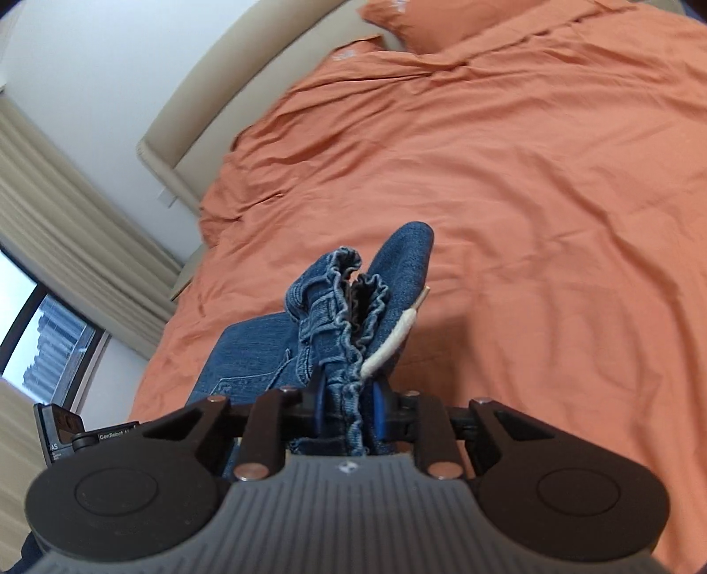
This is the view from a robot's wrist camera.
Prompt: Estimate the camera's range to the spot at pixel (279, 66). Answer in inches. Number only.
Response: 38.2

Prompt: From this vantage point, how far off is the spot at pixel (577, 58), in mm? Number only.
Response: 326

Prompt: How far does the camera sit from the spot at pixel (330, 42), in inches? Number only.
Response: 34.9

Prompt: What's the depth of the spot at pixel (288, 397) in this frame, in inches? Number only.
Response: 3.7

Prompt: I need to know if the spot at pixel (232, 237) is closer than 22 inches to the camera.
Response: no

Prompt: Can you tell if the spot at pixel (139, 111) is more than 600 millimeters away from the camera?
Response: yes

